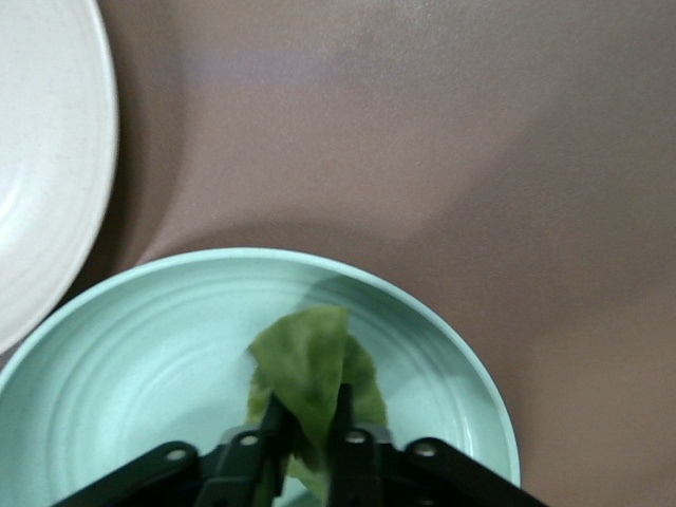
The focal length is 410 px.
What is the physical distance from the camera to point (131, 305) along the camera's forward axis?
0.481ft

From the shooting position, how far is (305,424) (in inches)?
5.11

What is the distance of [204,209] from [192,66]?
0.048m

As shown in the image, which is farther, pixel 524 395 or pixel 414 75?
pixel 524 395

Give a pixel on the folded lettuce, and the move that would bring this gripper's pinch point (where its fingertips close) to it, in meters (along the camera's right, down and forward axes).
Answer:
[310,373], offset (0.001, -0.021, -0.031)

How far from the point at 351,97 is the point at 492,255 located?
0.077m

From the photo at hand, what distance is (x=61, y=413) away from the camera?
0.511ft

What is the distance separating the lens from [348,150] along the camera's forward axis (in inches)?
5.64

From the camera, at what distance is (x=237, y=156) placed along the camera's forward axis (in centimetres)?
14.3

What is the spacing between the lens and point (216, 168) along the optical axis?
0.144 metres

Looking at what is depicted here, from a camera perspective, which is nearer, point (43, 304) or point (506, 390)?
point (43, 304)

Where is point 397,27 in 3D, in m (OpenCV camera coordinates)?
(0.019, -0.076, 0.135)

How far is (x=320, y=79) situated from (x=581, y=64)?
0.090 meters

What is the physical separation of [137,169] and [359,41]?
89 mm

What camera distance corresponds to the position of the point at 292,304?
156mm

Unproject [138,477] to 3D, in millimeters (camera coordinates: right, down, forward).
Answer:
(-50, 55, 99)

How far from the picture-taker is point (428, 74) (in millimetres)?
139

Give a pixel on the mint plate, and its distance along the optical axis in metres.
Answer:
[127,348], 0.155 metres

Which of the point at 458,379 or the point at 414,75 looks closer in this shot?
the point at 414,75
